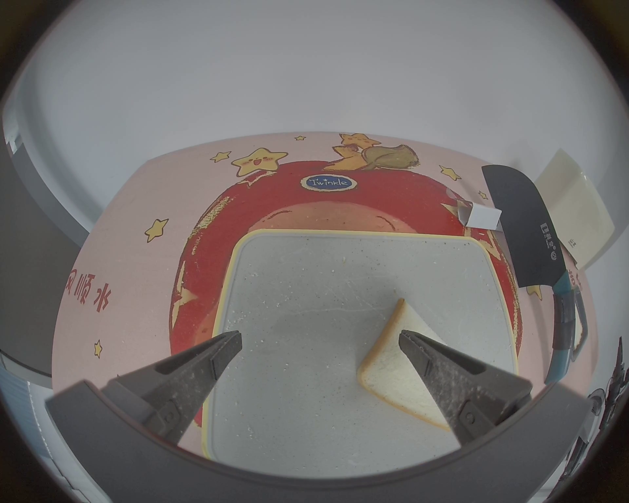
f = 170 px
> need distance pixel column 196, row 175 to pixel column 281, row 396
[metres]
0.300 metres.
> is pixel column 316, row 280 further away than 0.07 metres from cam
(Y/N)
Y.
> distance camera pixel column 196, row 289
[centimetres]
12.9 centimetres.
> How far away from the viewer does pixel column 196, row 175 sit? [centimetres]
22.5 centimetres.
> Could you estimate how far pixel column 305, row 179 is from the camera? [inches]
8.0 inches.
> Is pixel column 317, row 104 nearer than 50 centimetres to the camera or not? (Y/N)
Y.
